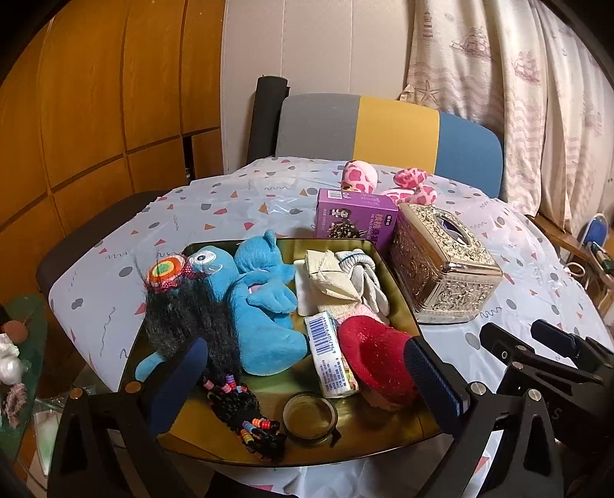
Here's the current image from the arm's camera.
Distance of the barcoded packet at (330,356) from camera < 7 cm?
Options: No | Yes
No

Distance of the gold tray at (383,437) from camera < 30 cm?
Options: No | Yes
Yes

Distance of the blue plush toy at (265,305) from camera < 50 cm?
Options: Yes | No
Yes

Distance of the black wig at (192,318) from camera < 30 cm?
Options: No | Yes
Yes

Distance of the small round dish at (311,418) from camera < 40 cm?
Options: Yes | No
Yes

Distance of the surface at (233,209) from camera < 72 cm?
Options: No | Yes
Yes

